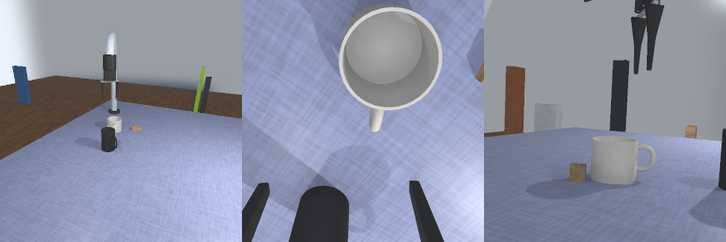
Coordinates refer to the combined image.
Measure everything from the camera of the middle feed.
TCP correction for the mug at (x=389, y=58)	Right 4.5 centimeters; up 1.8 centimeters
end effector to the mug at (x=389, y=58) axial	20.1 centimeters
